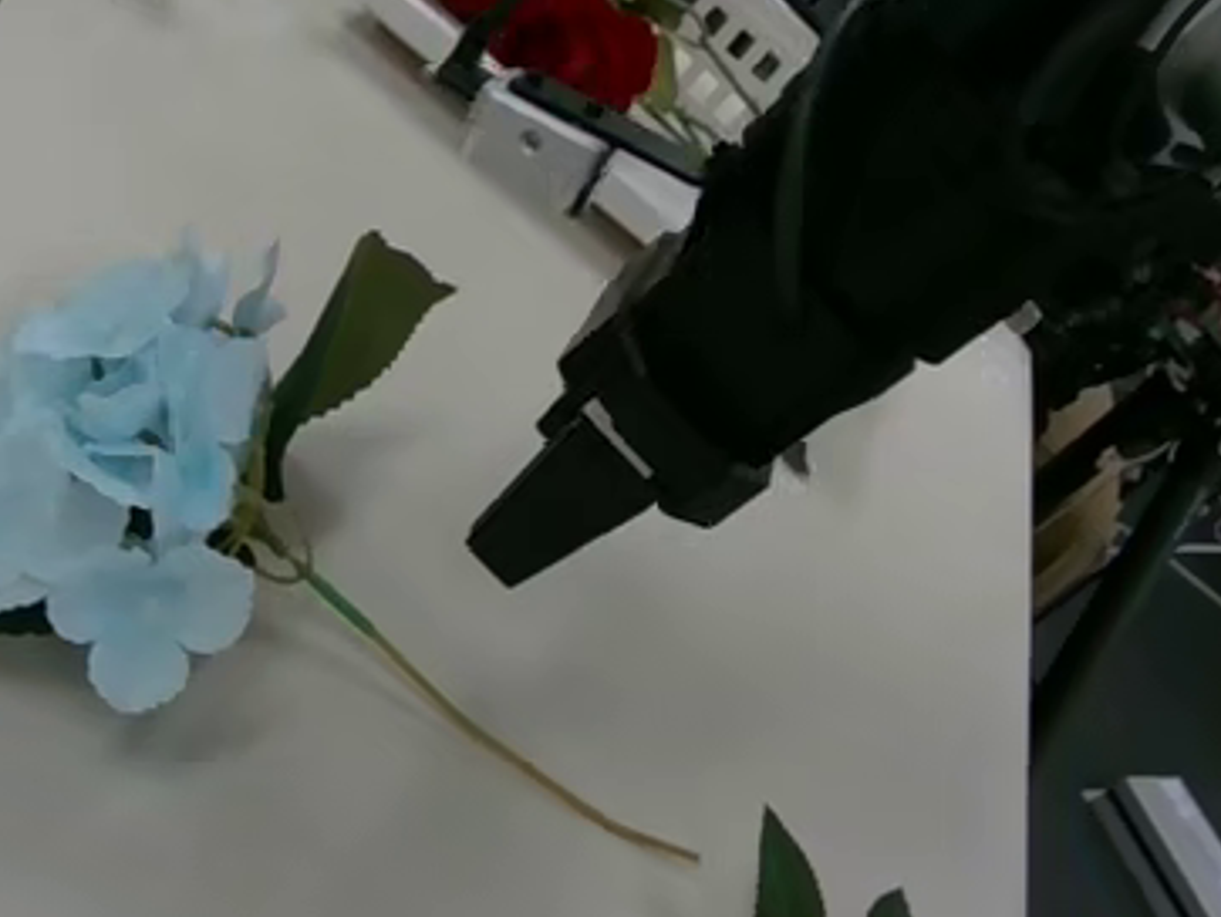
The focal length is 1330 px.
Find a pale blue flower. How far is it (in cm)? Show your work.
Pixel: (136, 622)
Endpoints: (90, 656), (232, 559)
Apparent span = √((232 - 90)² + (656 - 559)²) = 172 px
Actual span ≈ 4.3 cm
Depth = focal length · actual span / apparent span = 1330 · 4.3 / 172 = 33.2 cm
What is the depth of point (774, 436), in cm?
35.6
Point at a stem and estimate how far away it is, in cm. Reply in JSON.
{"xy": [328, 591], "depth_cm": 44.3}
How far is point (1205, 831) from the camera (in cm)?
219.2
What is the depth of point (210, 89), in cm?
62.6
